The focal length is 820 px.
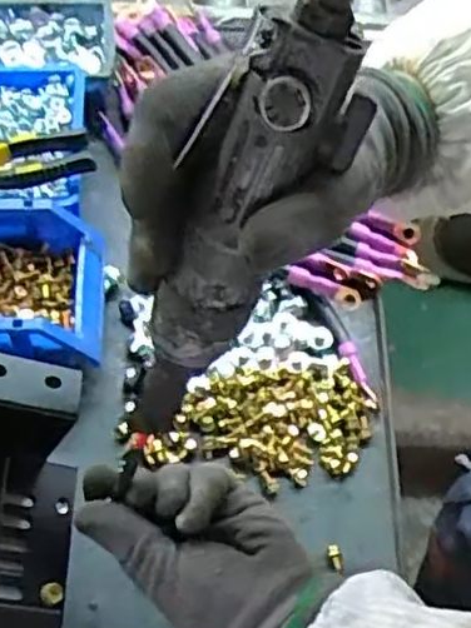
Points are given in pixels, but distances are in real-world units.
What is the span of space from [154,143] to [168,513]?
0.20m

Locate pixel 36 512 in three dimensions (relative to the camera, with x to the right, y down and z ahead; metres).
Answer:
(-0.115, 0.115, 0.458)

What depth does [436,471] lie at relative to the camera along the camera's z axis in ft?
4.60

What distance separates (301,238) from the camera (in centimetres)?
30.7

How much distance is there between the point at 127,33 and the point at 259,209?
552mm

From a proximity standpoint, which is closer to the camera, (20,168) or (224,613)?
(224,613)

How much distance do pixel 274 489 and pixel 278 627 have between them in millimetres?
197

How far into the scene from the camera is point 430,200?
39.5 centimetres

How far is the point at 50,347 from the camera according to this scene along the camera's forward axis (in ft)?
1.92

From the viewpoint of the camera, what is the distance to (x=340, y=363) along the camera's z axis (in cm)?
63.5

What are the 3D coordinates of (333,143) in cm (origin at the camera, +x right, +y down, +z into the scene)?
(3.5, -6.1, 30.7)

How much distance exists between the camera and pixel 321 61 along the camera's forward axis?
286 millimetres

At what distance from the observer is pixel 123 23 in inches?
31.88

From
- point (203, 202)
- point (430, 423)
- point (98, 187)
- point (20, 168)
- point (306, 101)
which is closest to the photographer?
point (306, 101)

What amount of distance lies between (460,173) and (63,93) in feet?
1.36

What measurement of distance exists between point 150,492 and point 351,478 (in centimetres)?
22.1

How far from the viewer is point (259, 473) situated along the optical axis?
58.9 centimetres

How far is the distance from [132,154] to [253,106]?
47 millimetres

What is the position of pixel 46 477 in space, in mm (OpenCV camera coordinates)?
(-111, 96, 469)

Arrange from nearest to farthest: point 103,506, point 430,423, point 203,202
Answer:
1. point 203,202
2. point 103,506
3. point 430,423

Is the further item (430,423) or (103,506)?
(430,423)

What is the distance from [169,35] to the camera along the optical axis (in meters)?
0.75
